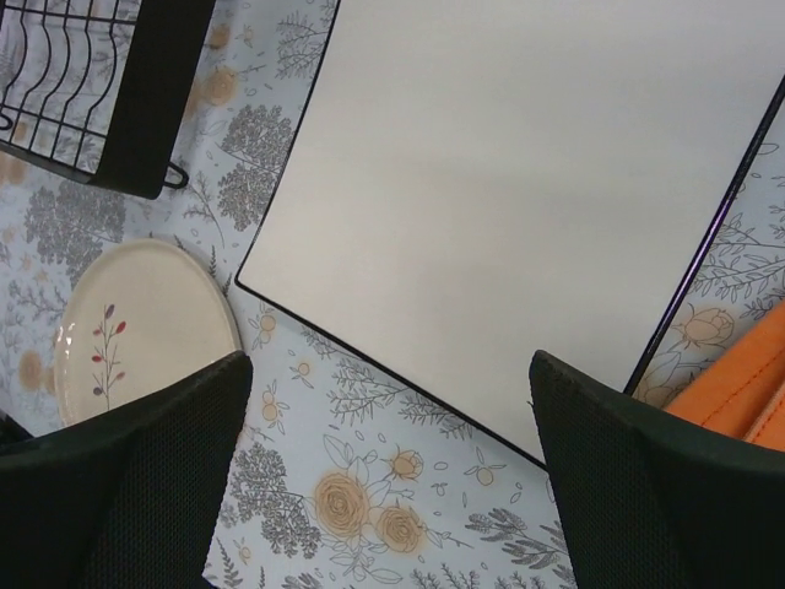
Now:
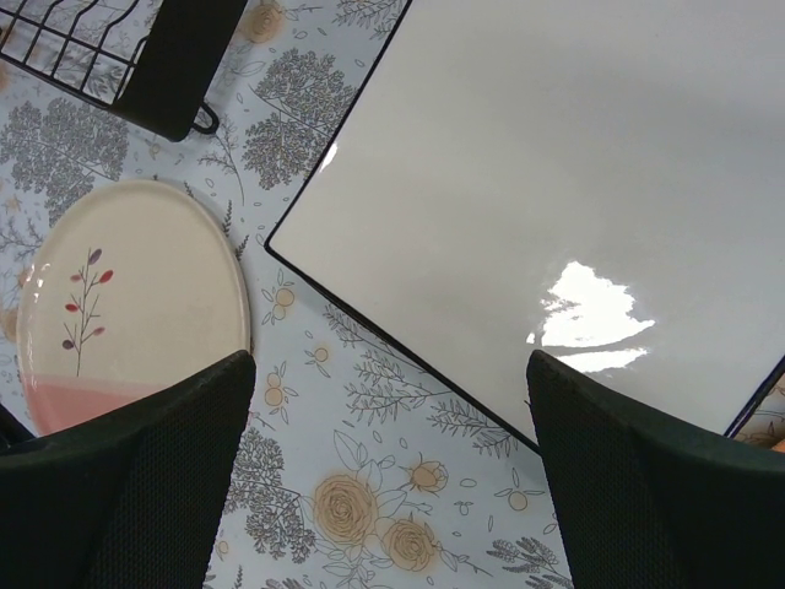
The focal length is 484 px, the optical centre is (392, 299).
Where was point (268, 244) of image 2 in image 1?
[237, 279]
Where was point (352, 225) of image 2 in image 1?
[303, 252]
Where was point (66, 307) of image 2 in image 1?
[92, 359]
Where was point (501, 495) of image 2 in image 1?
[469, 473]
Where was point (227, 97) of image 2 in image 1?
[198, 156]
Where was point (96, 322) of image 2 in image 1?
[117, 368]
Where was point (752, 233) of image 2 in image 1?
[626, 207]
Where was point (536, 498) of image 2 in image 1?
[500, 472]
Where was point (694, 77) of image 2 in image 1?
[559, 79]
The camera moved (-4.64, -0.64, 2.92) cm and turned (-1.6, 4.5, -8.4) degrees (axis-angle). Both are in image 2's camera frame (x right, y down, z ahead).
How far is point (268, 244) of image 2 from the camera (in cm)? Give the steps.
In image 1: (237, 279)
Lens distortion: small
Without the rotation = (237, 279) rotated by (1.6, -4.5, 8.4) degrees = (199, 239)
Shift in x = 199 - 268 = -69 px
Pixels from centre = 199 - 392 = -193 px
Depth = (focal length * move right - pixels from centre * move ahead) / shift = (484 * (-4.64) - (-193) * 2.92) / (-69) = (-2245.76 - (-563.56)) / (-69) = -1682.2 / (-69) = 24.4 cm
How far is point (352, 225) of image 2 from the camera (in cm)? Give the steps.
In image 1: (303, 252)
Lens distortion: small
Without the rotation = (303, 252) rotated by (1.6, -4.5, 8.4) degrees = (272, 222)
Shift in x = 272 - 352 = -80 px
Pixels from centre = 272 - 392 = -120 px
Depth = (focal length * move right - pixels from centre * move ahead) / shift = (484 * (-4.64) - (-120) * 2.92) / (-80) = (-2245.76 - (-350.4)) / (-80) = -1895.36 / (-80) = 23.7 cm
